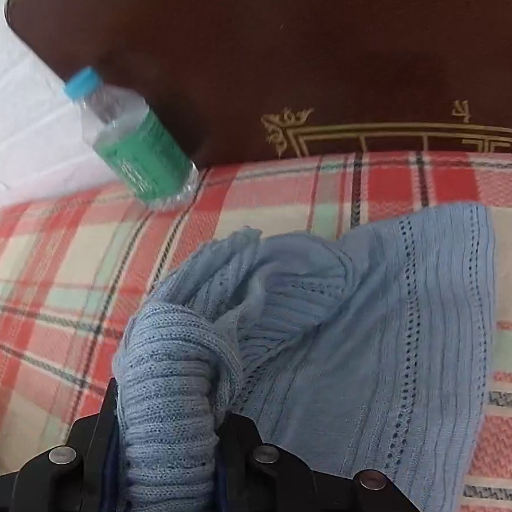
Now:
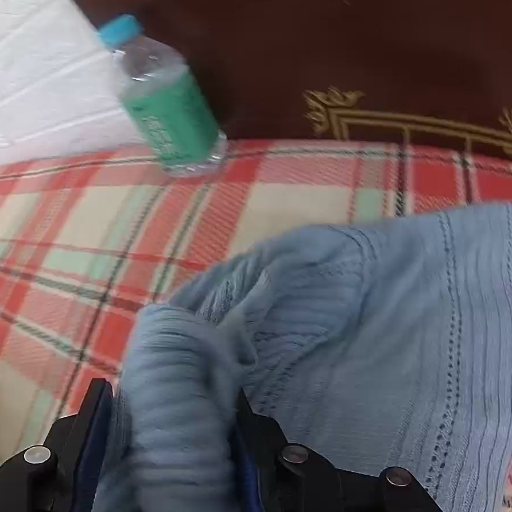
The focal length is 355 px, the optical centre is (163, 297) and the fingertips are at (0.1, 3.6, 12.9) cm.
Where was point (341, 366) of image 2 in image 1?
[302, 370]
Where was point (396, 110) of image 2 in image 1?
[350, 121]
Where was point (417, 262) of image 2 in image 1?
[377, 267]
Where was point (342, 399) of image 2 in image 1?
[303, 401]
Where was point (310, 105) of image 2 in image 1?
[267, 128]
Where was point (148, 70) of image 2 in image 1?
[114, 117]
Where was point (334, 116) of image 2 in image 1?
[292, 135]
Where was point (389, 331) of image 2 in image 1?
[348, 336]
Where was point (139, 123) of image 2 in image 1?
[113, 167]
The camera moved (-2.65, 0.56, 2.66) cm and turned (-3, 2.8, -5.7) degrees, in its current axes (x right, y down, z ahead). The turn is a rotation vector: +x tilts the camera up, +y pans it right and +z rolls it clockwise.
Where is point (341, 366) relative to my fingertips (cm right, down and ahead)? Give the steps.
Match in image 1: (302, 370)
Lens distortion: too large to triangulate
Depth by eye ≈ 15.2 cm
Right of the camera ≈ 8.5 cm
Down from the camera ≈ 3.3 cm
From the fingertips = (right, down, depth) - fingertips = (8.5, 3.3, 15.2) - (0.1, 3.6, 12.9) = (8.4, -0.3, 2.3) cm
Between the fingers? no
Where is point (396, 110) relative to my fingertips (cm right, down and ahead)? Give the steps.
Match in image 1: (350, 121)
Lens distortion: too large to triangulate
Depth by eye ≈ 18.6 cm
Right of the camera ≈ 16.7 cm
Down from the camera ≈ -13.4 cm
From the fingertips = (right, down, depth) - fingertips = (16.7, -13.4, 18.6) - (0.1, 3.6, 12.9) = (16.6, -17.0, 5.7) cm
Between the fingers? no
